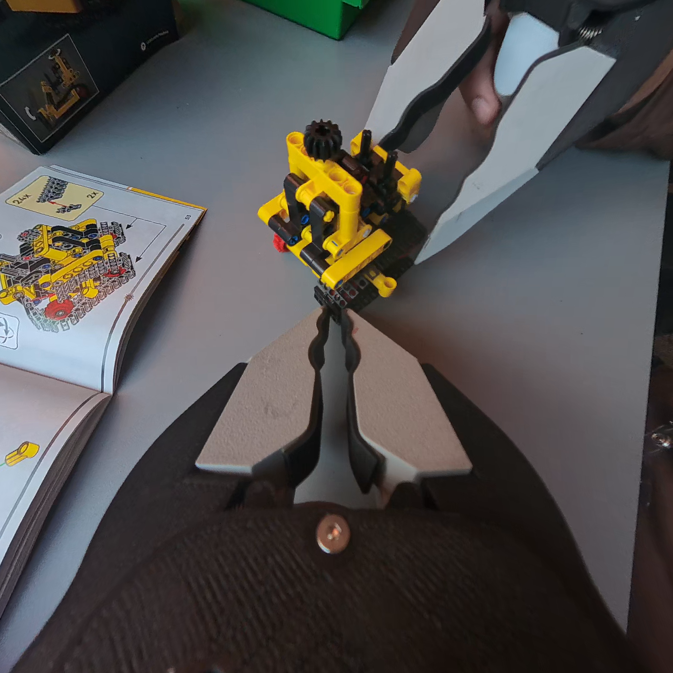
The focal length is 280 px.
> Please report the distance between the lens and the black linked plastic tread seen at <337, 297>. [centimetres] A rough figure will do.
15 centimeters
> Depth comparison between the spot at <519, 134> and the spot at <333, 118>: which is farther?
The spot at <333, 118>
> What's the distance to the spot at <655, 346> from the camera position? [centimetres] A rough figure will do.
89 centimeters
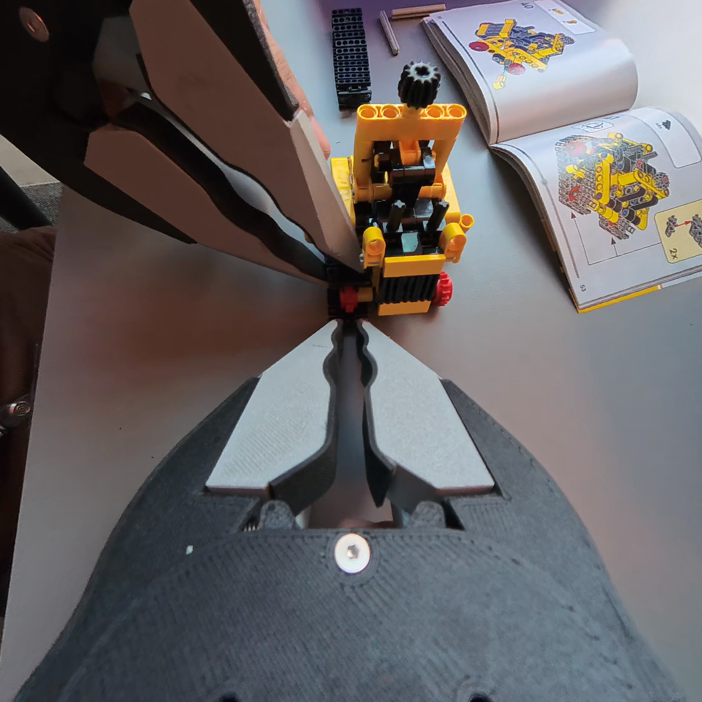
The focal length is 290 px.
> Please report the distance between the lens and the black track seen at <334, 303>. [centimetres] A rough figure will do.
16 centimeters
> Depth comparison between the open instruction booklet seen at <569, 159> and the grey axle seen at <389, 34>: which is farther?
The grey axle
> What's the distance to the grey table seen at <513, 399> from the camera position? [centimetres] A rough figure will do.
15 centimeters
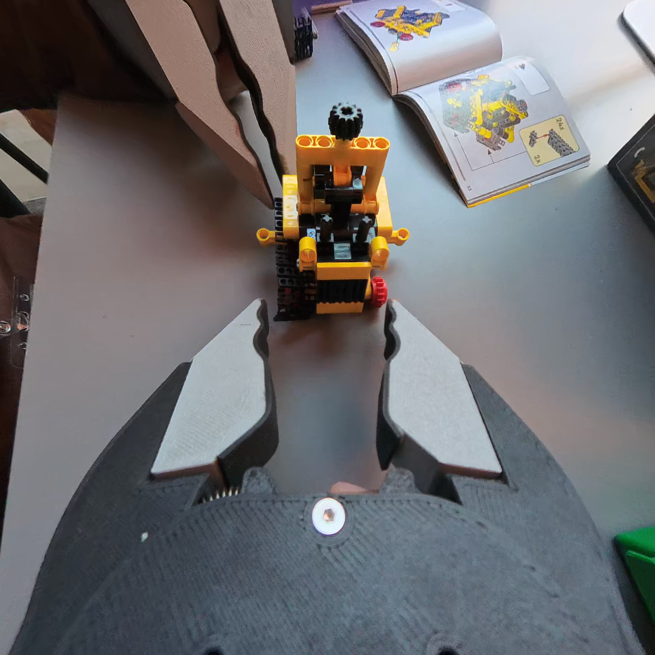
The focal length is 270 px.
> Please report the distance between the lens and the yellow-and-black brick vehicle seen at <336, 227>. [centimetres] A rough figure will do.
13 centimeters
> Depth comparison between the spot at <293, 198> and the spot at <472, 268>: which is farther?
The spot at <472, 268>
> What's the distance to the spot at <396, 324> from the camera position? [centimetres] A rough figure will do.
11 centimeters
